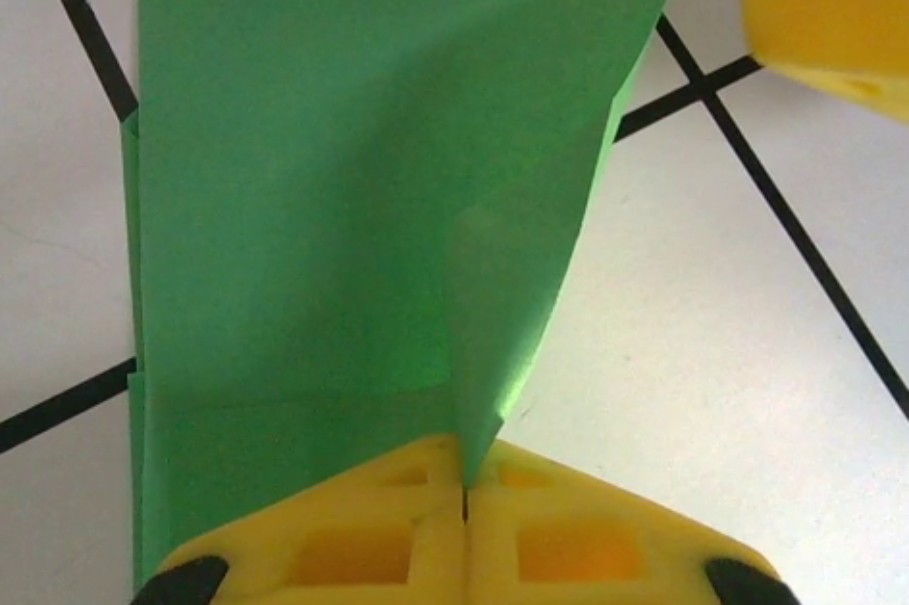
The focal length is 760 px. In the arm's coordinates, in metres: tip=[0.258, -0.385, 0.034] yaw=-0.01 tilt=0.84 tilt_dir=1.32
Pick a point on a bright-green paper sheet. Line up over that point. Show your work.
Bright-green paper sheet: at (391, 41)
Where the gripper would land: (413, 477)
Gap right in the picture ≈ -0.006 m
Gap up in the picture ≈ 0.074 m
Picture right, in the arm's axes = (cos(yaw), sin(yaw)) = (cos(-0.01), sin(-0.01)) = (1.000, -0.010)
Picture up, in the arm's axes = (-sin(yaw), cos(yaw)) = (0.010, 1.000)
Move = gap right · picture right + gap up · picture up = -0.006 · (1.000, -0.010) + 0.074 · (0.010, 1.000) = (-0.005, 0.074) m
Target = tip + move = (0.258, -0.385) + (-0.005, 0.074) = (0.253, -0.311) m
Distance to move = √((-0.005)² + 0.074²) = 0.074 m
Already lined up (within 0.02 m)? 0.074 ≥ 0.02, so no
